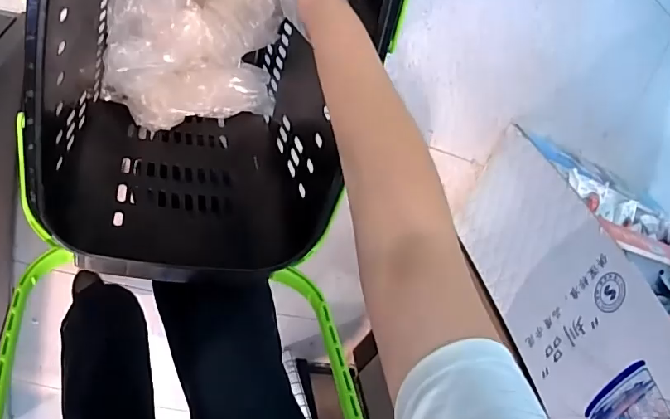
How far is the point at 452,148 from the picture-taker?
1.13 meters

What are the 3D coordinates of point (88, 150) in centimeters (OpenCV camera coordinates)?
(-32.5, -7.8, 61.7)

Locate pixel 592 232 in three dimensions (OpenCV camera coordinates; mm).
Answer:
(496, 49, 880)

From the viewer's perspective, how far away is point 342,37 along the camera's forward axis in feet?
1.42

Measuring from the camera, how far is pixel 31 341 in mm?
1233

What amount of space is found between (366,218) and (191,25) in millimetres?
445

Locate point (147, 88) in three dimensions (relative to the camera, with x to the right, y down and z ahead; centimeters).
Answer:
(-26.2, -17.1, 67.2)

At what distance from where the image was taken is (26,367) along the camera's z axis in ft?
4.21

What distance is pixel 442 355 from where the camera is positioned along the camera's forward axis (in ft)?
0.98

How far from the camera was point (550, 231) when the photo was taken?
3.170ft

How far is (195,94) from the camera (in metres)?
0.70

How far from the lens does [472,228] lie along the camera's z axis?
118.7cm

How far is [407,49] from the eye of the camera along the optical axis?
949 mm
